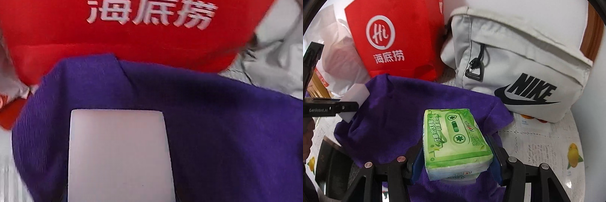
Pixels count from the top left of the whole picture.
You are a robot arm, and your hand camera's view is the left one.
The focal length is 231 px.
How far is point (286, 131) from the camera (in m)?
0.23
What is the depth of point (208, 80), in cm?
20.2
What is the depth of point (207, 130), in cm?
21.2
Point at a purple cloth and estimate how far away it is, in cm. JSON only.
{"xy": [235, 147], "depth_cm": 21.0}
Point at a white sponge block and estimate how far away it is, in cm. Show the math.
Pixel: (121, 189)
Edges: (67, 191), (174, 189)
Apparent span = √((174 - 67)² + (191 - 189)²) = 107 px
Physical span ≈ 4.9 cm
Distance from the camera = focal length × physical span / apparent span = 231 × 4.9 / 107 = 10.6 cm
